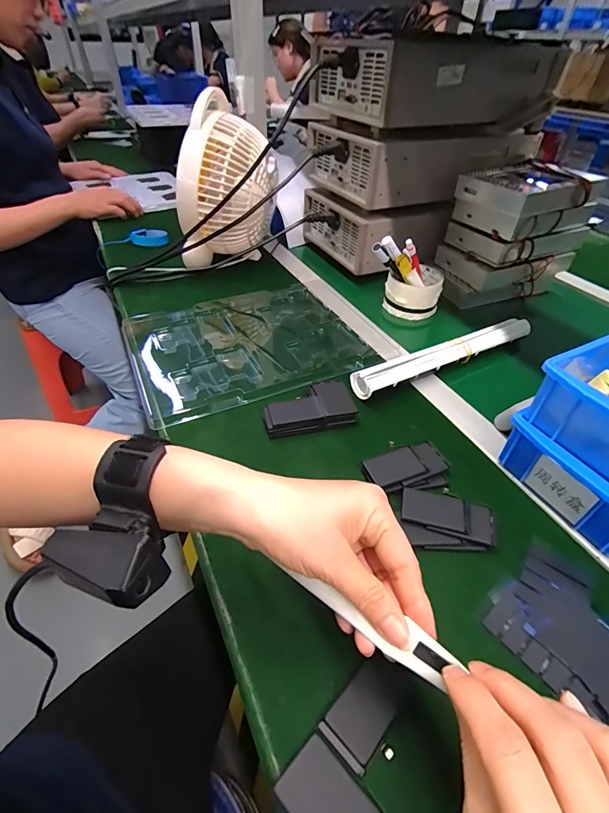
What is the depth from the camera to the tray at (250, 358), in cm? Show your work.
Edges: (147, 417), (372, 350)
True span across the line of sight ≈ 32.8 cm
Span in pixels = √((372 - 147)² + (417 - 350)²) = 235 px
Focal length ≈ 390 px
Distance = focal length · true span / span in pixels = 390 · 32.8 / 235 = 54.4 cm
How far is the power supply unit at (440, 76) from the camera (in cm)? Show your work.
Edges: (310, 81), (558, 81)
True span across the line of sight ≈ 38.2 cm
Span in pixels = 558 - 310 = 248 px
Distance = focal length · true span / span in pixels = 390 · 38.2 / 248 = 60.1 cm
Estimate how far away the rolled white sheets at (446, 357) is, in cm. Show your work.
Edges: (351, 388), (528, 322)
True span across the line of sight ≈ 24.9 cm
Span in pixels = √((528 - 351)² + (388 - 322)²) = 189 px
Distance = focal length · true span / span in pixels = 390 · 24.9 / 189 = 51.4 cm
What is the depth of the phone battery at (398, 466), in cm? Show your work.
Edges: (368, 479), (420, 460)
True span across the line of sight ≈ 5.4 cm
Span in pixels = √((420 - 368)² + (479 - 460)²) = 55 px
Distance = focal length · true span / span in pixels = 390 · 5.4 / 55 = 38.3 cm
